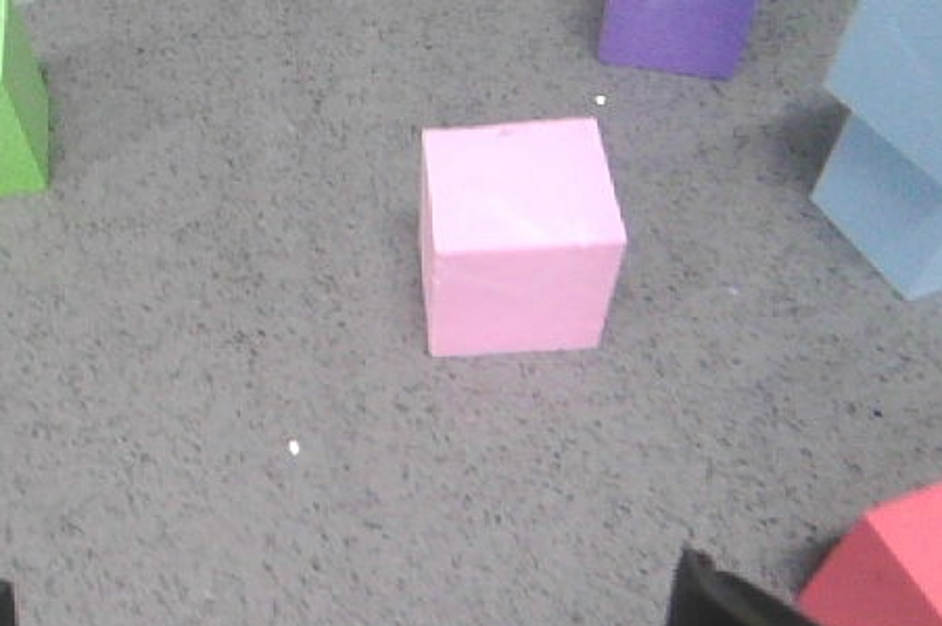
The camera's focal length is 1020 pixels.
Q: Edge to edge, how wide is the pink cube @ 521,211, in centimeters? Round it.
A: 7 cm
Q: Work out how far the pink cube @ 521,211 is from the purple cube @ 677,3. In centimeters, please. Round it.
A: 16 cm
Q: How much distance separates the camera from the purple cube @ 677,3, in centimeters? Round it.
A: 43 cm
